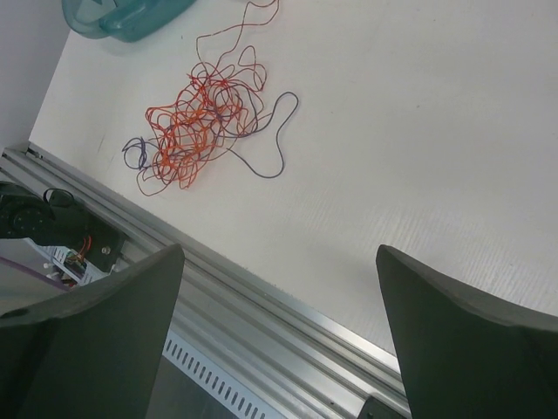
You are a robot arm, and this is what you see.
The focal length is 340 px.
depth to point column 78, row 299 ... 8.2 centimetres
depth of point column 289, row 223 ... 42.2 centimetres
farther of point column 343, row 372 and point column 64, row 59 ... point column 64, row 59
